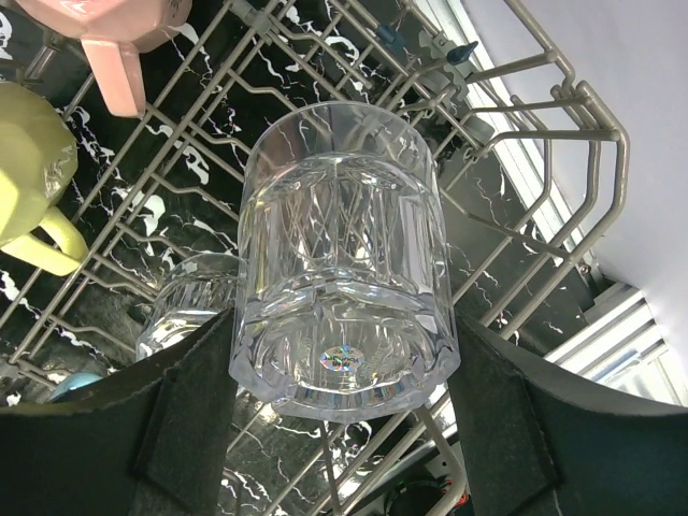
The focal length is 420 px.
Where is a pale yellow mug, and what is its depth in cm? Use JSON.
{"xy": [39, 161], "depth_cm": 20.5}
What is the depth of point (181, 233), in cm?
33.8
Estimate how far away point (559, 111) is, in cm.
35.3
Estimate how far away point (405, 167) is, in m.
0.134
